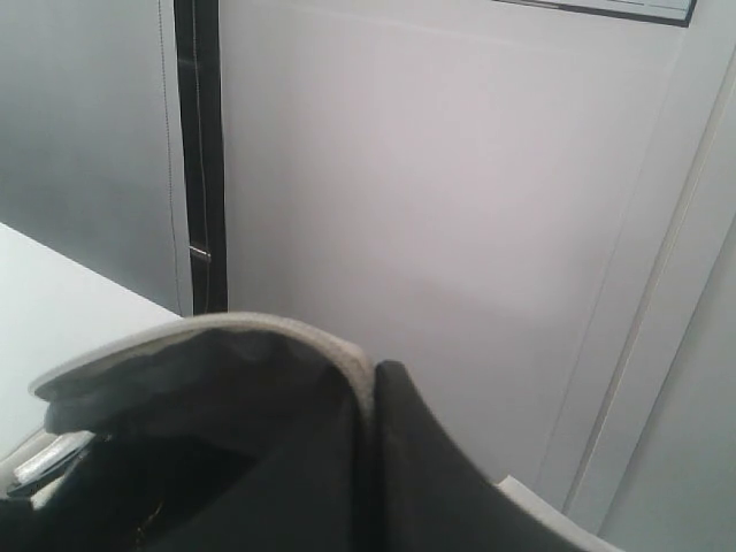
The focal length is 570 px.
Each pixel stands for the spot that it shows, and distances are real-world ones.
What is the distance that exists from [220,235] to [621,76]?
0.579 m

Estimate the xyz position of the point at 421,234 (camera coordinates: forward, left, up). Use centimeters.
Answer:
(67.6, -6.6, 2.2)

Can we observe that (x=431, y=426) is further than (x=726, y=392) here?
No

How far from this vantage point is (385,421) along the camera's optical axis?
0.089 meters

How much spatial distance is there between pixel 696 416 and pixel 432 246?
0.314 m

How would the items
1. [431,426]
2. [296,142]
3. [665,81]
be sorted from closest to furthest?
[431,426]
[665,81]
[296,142]

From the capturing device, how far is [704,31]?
1.523ft

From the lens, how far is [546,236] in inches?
23.33

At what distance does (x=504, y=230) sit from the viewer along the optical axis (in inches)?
24.31

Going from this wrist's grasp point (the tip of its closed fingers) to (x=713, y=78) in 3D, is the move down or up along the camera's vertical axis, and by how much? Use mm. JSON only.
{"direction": "up", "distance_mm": 175}

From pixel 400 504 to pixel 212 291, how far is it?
2.808 feet

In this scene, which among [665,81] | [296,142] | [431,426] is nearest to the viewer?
[431,426]

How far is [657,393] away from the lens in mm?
564

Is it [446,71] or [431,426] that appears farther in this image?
[446,71]

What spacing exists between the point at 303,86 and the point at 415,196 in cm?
19.6

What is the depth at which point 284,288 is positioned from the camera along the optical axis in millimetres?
833

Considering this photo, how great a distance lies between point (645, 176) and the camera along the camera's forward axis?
0.520 meters

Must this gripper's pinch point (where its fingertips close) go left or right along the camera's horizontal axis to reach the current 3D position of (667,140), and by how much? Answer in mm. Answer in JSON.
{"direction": "right", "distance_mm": 265}

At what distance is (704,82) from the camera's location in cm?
47.4

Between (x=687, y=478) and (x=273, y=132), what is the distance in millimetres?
614

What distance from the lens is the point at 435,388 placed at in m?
0.735

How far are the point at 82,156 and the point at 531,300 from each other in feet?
2.288

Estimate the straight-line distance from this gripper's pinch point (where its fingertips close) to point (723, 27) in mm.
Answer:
489

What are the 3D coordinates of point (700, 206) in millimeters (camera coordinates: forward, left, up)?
(493, -288, 40)

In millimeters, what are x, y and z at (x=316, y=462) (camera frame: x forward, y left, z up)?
(76, 7, -28)

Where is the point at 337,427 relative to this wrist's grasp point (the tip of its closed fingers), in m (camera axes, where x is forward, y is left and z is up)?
(-0.034, 0.004, 0.005)

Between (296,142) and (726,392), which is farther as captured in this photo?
(296,142)
